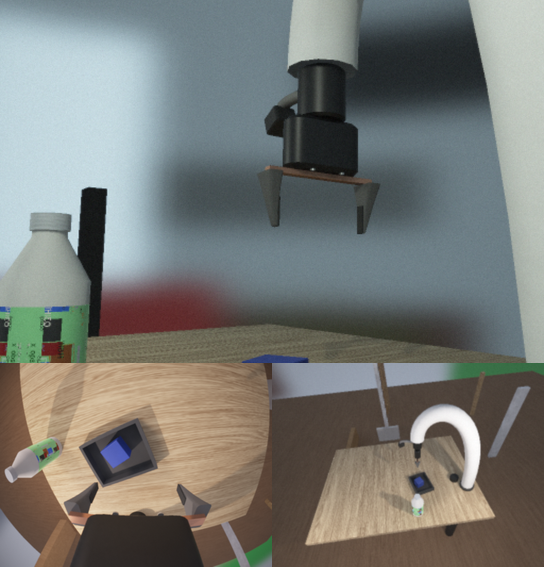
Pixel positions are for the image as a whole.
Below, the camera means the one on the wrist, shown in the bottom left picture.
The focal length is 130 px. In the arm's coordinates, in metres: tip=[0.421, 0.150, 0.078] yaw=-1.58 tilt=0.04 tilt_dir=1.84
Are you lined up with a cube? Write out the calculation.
Cube: at (116, 452)
Spot straight below the gripper: (140, 446)
Offset right in the picture ≈ -0.048 m
Offset up in the picture ≈ 0.000 m
Picture right, in the arm's axes = (cos(yaw), sin(yaw)) = (cos(-1.58), sin(-1.58)) = (-0.009, -1.000)
Picture up, in the arm's axes = (-sin(yaw), cos(yaw)) = (1.000, -0.009)
Move = offset right × picture right + offset up × picture up = -0.048 × (-0.009, -1.000) + 0.000 × (1.000, -0.009) = (0.000, 0.048) m
Target = tip + move = (0.421, 0.150) + (0.000, 0.048) = (0.421, 0.198) m
Distance to move = √(0.000² + 0.048²) = 0.048 m
Lined up (within 0.02 m)? 0.048 ≥ 0.02, so no
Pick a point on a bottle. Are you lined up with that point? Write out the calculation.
Bottle: at (34, 459)
Spot straight below the gripper: (140, 446)
Offset right in the picture ≈ -0.218 m
Offset up in the picture ≈ 0.006 m (measured in the arm's xy plane; from this camera angle, the point appears below the landing spot)
Picture right, in the arm's axes = (cos(yaw), sin(yaw)) = (cos(-1.58), sin(-1.58)) = (-0.009, -1.000)
Picture up, in the arm's axes = (-sin(yaw), cos(yaw)) = (1.000, -0.009)
Move = offset right × picture right + offset up × picture up = -0.218 × (-0.009, -1.000) + 0.006 × (1.000, -0.009) = (0.008, 0.218) m
Target = tip + move = (0.421, 0.150) + (0.008, 0.218) = (0.429, 0.368) m
Distance to move = √(0.008² + 0.218²) = 0.218 m
Lined up (within 0.02 m)? 0.218 ≥ 0.02, so no
